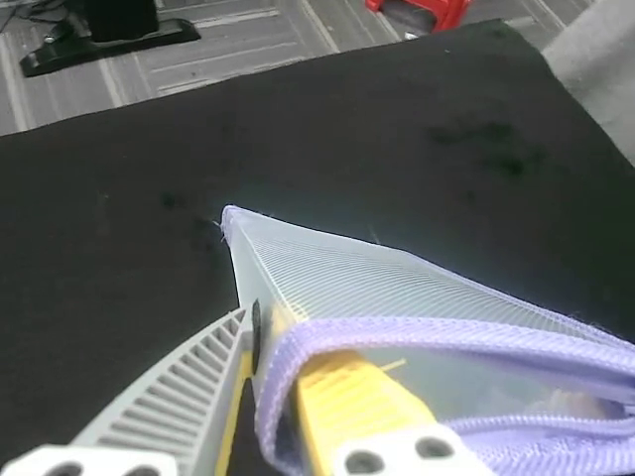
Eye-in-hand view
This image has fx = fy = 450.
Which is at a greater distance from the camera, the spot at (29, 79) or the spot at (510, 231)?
The spot at (29, 79)
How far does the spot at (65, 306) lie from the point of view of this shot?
0.273 m
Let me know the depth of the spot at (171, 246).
0.298 m
